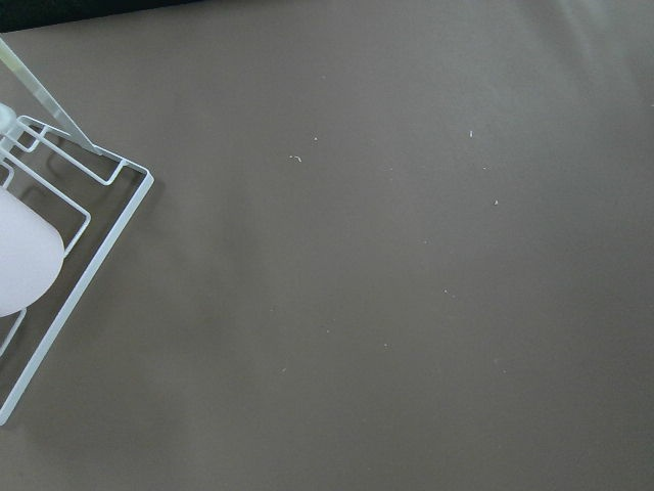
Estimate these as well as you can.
> Tell me the distance between the camera and the spot at (228, 77).
A: 70.5 cm
B: 45.0 cm
B: 45.0 cm
> Which is nearest the camera out of the spot at (50, 228) and the spot at (179, 415)?
A: the spot at (50, 228)
B: the spot at (179, 415)
A: the spot at (50, 228)
> Tell me if the spot at (457, 365) is beyond 20 cm from the camera.
A: Yes
B: No
A: Yes
> Checking: how far is the spot at (249, 246) from my camera right now?
A: 87.3 cm
B: 27.5 cm
C: 40.4 cm
D: 59.4 cm
C: 40.4 cm
> Which is the more faraway one, the spot at (121, 440) or the spot at (165, 104)?
A: the spot at (121, 440)
B: the spot at (165, 104)
B: the spot at (165, 104)
